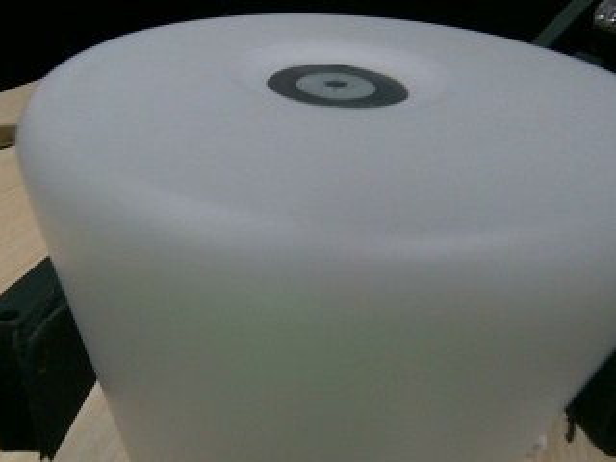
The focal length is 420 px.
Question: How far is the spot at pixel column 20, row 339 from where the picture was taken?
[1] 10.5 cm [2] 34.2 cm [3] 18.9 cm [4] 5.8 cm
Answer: [4] 5.8 cm

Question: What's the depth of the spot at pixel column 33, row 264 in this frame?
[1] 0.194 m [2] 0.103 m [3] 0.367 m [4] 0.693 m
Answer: [1] 0.194 m

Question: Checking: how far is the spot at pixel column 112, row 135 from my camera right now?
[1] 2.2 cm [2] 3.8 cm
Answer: [2] 3.8 cm

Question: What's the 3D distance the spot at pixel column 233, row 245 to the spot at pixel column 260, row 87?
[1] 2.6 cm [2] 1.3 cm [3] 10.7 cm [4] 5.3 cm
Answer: [1] 2.6 cm

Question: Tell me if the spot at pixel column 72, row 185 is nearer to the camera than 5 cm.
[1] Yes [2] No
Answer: [1] Yes

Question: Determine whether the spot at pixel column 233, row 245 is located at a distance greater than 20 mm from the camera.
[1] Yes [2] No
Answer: [1] Yes

